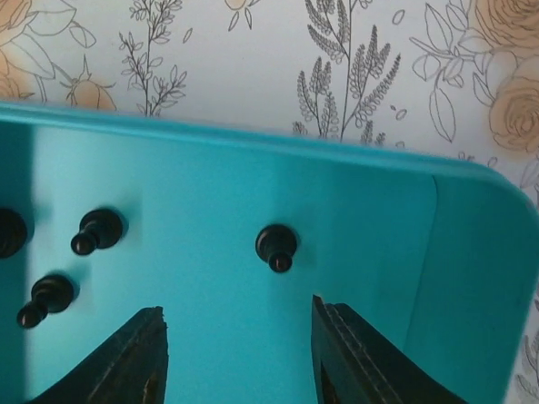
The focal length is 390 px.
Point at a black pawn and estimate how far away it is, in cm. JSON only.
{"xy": [274, 244], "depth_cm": 14.2}
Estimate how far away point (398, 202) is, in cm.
14.8
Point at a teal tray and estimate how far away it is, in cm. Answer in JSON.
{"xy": [418, 229], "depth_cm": 15.0}
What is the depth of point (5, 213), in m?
0.146
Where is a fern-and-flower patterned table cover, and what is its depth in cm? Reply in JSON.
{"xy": [455, 63], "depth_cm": 14.0}
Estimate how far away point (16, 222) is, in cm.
14.7
